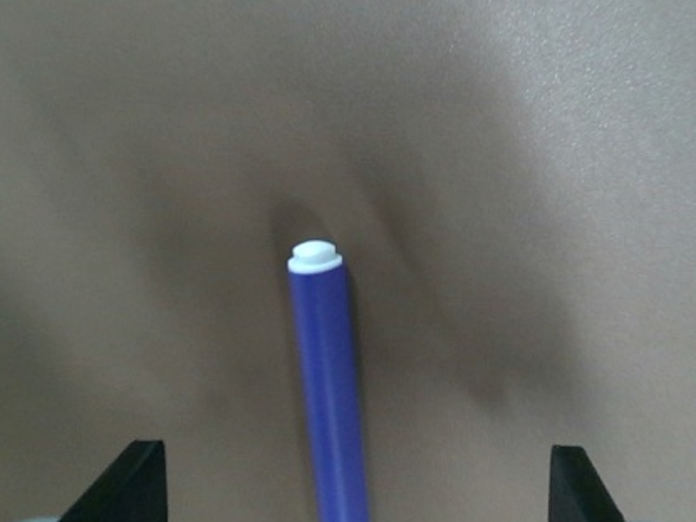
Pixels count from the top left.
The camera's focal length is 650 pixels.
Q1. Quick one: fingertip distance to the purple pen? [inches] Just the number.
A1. 1.0

